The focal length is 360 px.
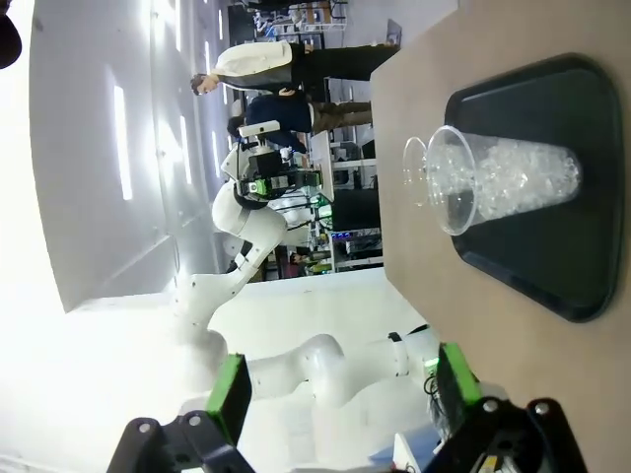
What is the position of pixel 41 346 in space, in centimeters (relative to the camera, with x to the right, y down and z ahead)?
(-123.6, 45.5, 129.3)

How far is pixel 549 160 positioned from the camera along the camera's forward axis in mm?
262

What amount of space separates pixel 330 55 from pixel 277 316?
2.143 metres

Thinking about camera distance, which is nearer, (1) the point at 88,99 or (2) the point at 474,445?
(2) the point at 474,445

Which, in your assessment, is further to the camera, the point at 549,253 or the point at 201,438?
the point at 549,253

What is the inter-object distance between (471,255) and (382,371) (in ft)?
1.215

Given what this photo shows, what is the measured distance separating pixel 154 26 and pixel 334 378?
4147 millimetres

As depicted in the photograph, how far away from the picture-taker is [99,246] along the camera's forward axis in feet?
7.584

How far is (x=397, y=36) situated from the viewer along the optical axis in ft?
9.000

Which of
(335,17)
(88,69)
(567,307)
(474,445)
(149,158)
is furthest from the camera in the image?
(335,17)

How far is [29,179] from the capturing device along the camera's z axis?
4.791 feet

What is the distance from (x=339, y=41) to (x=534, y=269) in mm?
5411

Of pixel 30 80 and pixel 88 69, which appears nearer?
pixel 30 80

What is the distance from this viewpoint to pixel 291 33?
4.695 metres

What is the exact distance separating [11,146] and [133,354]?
1418mm

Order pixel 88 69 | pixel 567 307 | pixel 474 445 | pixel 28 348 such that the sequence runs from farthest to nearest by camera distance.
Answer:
pixel 88 69
pixel 28 348
pixel 567 307
pixel 474 445

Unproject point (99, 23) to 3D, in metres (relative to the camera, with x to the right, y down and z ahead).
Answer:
(-1.731, -1.854, 2.179)

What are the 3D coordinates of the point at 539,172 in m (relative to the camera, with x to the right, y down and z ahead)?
(0.196, -0.064, 0.257)

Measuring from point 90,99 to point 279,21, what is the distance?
3440mm

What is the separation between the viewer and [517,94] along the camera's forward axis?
374 millimetres

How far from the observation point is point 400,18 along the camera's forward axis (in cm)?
264.5

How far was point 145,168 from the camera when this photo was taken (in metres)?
3.235

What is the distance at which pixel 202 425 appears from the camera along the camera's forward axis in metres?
0.090
